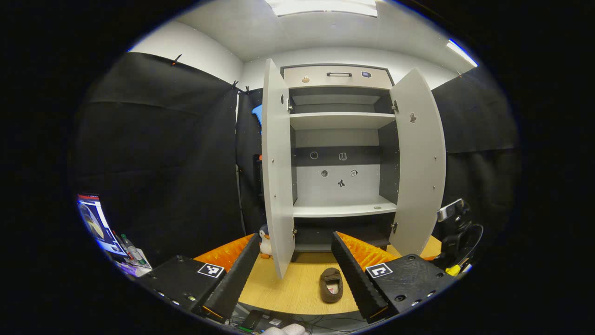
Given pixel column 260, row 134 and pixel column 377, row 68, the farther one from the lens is pixel column 260, row 134.
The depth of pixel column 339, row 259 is 114mm.
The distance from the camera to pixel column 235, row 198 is 1046mm.
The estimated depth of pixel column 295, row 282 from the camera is 410mm.
